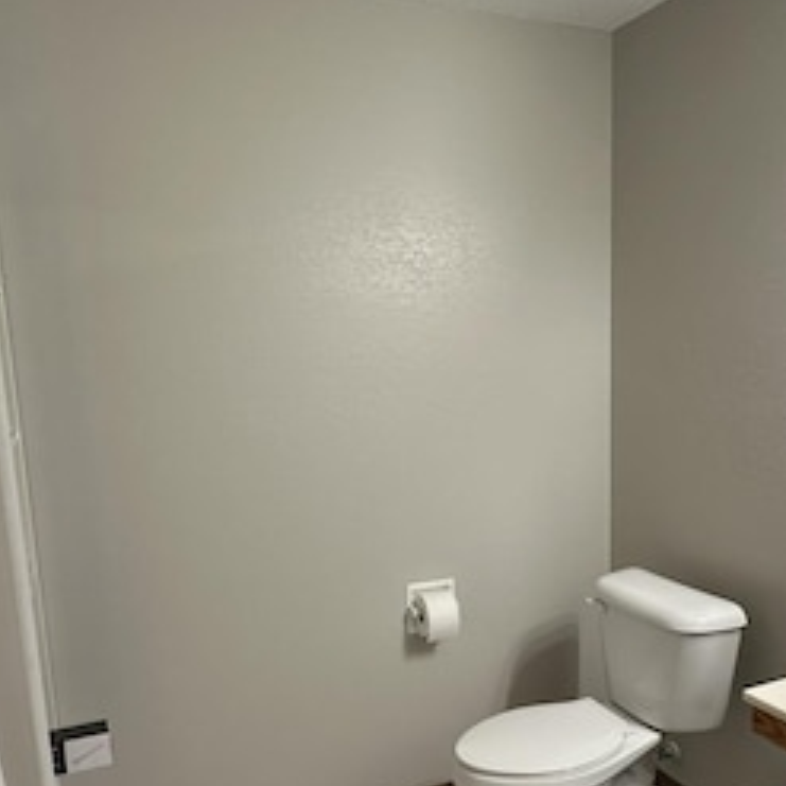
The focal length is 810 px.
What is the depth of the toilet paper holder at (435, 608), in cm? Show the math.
Endpoints: (433, 579), (433, 647)
Actual span ≈ 20.5 cm
Span in the image = 647 - 579 = 68 px
Depth = focal length × actual span / span in the image = 810 × 20.5 / 68 = 244.2 cm
